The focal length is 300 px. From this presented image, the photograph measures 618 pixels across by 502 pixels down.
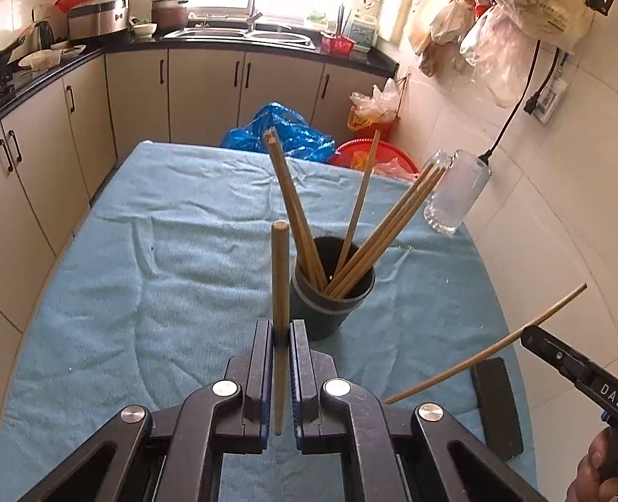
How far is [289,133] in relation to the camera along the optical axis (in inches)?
33.80

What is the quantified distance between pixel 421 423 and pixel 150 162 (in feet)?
1.884

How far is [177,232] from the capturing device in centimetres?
39.9

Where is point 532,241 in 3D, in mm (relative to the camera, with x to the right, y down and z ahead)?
(498, -21, 527)

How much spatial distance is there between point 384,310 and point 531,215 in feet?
1.471

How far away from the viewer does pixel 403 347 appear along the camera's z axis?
36.8 cm

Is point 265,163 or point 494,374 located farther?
point 265,163

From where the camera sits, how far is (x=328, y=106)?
53.84 inches

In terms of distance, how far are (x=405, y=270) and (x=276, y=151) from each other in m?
0.321

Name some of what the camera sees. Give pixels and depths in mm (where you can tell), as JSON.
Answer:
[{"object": "glass mug", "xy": [454, 199]}, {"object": "dark grey cup", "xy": [328, 311], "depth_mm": 285}, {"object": "blue cloth", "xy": [186, 268], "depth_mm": 365}, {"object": "black phone", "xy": [497, 409], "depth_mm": 319}]

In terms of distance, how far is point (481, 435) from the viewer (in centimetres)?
29.6

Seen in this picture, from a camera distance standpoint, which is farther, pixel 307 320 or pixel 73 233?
pixel 73 233

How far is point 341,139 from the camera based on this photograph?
4.968 ft

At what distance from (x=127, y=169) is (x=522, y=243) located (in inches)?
32.87

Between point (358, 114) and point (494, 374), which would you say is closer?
point (494, 374)

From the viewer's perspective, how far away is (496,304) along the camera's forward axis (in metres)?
0.465

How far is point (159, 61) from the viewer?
1086 mm

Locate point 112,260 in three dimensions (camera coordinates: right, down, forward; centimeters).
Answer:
(-26.1, 1.3, 33.9)
